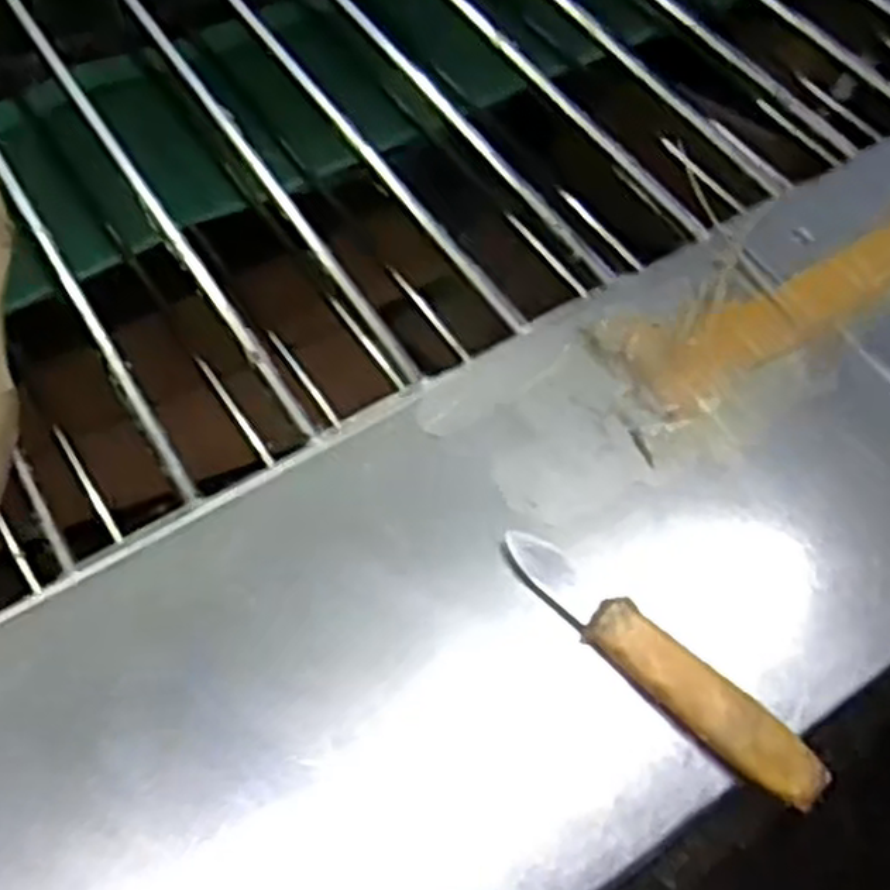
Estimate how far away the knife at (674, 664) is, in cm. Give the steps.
Edges: (501, 540), (820, 797)
Physical span across the view ≈ 17.7 cm
Span in the image = √((820 - 501)² + (797 - 540)²) = 410 px
Focal length ≈ 1070 px
Distance from the camera = focal length × physical span / span in the image = 1070 × 17.7 / 410 = 46.2 cm
